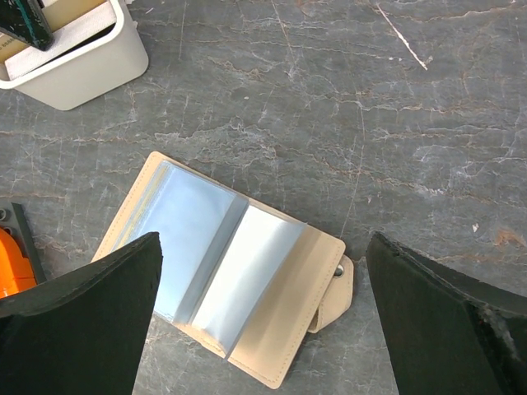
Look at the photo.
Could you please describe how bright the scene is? Evenly and well lit
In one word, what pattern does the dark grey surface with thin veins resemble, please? Marble
Estimate depth: the point at (282, 329). In centimeters, please. 23.1 centimeters
With respect to the gripper, is the point at (282, 329) located on the left or on the right? right
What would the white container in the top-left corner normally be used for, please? It is normally used for holding or storing small items.
